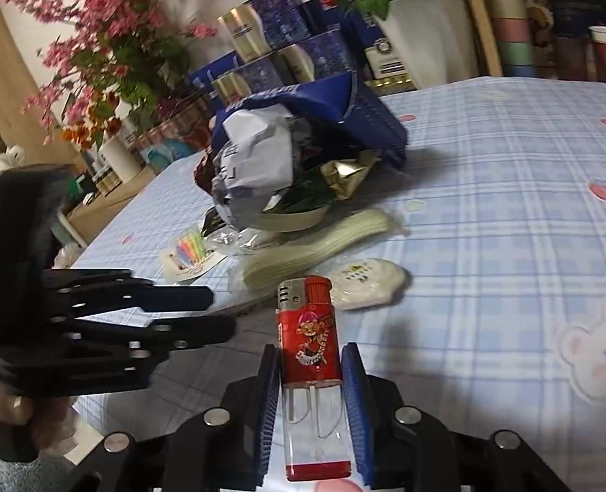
Seen from the camera, the point at (125, 194) lies at a depth of 108 centimeters.
Seen from the camera, the red lighter located at (310, 354) lies at a depth of 12 centimeters.
Seen from the camera, the point at (45, 174) lies at a depth of 11 centimeters.
Seen from the camera, the point at (167, 461) lies at a depth of 6 centimeters.
Seen from the camera, the point at (242, 252) lies at a depth of 29 centimeters.
Seen from the camera, the point at (393, 310) lies at a depth of 18 centimeters.
The vector from the red lighter located at (310, 354) to the point at (478, 341) has a length of 9 centimeters.
